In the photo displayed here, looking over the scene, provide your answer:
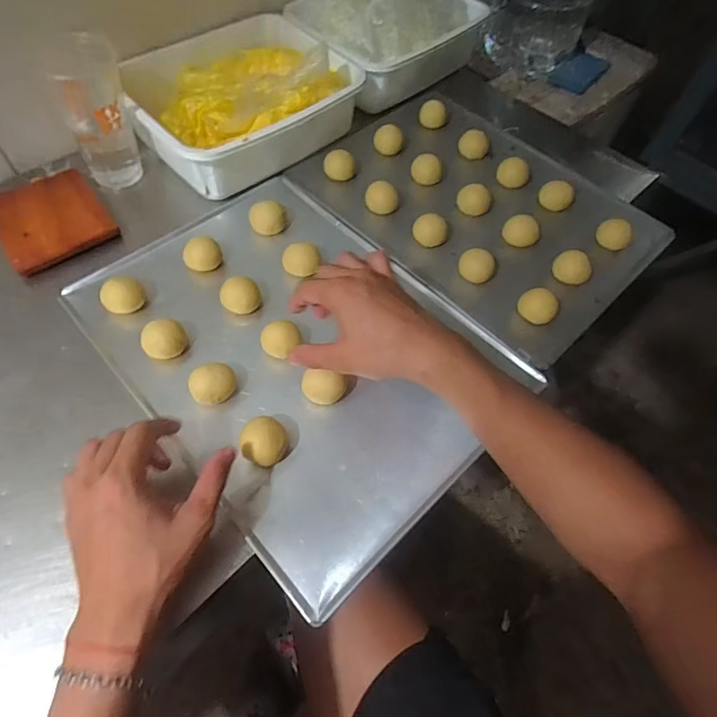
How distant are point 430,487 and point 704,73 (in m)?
1.05

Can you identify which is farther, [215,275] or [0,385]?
[215,275]

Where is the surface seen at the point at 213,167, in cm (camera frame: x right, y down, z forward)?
(-18.1, -23.8, 56.9)

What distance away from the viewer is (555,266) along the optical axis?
1.864ft

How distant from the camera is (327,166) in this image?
639mm

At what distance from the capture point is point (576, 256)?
557 mm

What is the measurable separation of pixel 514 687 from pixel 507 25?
1.45 m

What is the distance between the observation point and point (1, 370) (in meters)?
0.47

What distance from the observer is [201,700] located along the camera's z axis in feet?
3.00

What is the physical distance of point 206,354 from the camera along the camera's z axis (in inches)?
19.43

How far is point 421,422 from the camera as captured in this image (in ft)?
1.44

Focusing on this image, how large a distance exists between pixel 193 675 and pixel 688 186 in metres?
1.57

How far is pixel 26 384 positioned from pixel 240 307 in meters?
0.23

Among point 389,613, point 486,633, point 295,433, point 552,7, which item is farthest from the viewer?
point 486,633

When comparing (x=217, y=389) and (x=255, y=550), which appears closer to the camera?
(x=255, y=550)

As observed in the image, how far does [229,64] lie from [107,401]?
20.73 inches

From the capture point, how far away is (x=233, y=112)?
0.58m

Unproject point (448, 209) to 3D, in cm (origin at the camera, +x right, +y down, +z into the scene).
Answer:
(12.3, -20.4, 62.6)

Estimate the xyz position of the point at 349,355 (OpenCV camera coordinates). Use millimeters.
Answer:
(-8, -2, 382)

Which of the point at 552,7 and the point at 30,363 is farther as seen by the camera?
the point at 552,7

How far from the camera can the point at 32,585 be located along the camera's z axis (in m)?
0.37

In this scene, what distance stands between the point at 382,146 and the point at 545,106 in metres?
0.44

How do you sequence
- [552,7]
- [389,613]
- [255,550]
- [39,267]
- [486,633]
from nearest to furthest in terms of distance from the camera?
[255,550], [39,267], [389,613], [552,7], [486,633]
